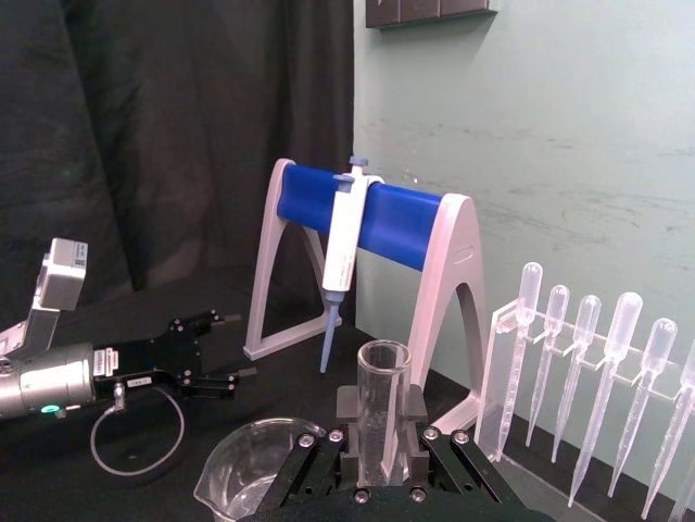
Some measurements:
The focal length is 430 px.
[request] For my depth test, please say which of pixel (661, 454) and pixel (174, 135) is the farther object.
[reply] Pixel (174, 135)
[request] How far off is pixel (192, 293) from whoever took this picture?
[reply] 81.3 cm
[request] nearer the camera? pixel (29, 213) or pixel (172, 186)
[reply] Pixel (29, 213)
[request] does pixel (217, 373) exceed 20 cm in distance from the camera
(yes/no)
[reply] Yes
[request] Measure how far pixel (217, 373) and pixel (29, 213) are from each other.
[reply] 40.7 cm
